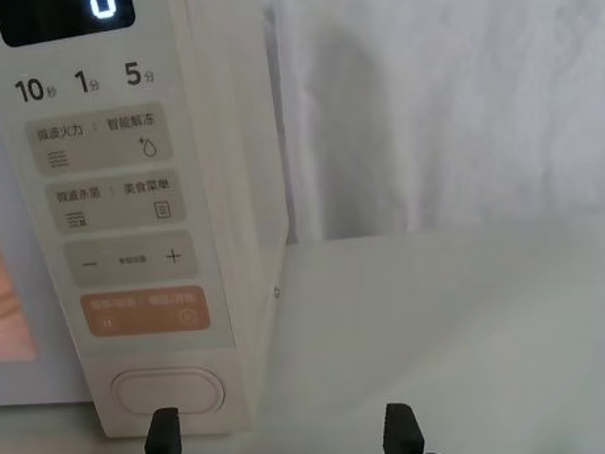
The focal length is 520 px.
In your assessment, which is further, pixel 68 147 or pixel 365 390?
pixel 365 390

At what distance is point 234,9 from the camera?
30.4 cm

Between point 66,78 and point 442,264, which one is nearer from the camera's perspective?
point 66,78

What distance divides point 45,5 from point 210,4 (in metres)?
0.080

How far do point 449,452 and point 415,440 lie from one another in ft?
0.373

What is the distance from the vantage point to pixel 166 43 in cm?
18.6

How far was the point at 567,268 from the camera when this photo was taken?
1.332ft

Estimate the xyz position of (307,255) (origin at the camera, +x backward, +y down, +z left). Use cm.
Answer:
(-47.2, 2.6, -0.4)

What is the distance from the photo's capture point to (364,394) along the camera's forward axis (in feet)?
0.967

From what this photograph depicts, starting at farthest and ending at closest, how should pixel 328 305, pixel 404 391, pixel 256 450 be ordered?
1. pixel 328 305
2. pixel 404 391
3. pixel 256 450

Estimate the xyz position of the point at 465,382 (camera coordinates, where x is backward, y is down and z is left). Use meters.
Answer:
(-0.298, 0.089, -0.092)

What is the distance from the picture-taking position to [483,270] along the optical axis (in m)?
0.414

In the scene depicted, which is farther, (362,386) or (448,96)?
(448,96)

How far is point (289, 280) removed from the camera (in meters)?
0.429

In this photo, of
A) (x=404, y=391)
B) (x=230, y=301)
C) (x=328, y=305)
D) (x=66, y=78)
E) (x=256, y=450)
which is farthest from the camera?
(x=328, y=305)

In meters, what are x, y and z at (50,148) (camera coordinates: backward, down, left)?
(-0.200, -0.031, 0.101)

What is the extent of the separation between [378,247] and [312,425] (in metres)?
0.226

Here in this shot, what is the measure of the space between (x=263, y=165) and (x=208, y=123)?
0.152 m

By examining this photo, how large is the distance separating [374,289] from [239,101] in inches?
7.27

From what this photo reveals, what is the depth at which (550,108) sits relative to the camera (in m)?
0.526

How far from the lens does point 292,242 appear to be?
583 mm

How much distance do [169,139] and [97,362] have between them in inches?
4.59

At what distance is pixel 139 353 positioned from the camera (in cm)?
23.5
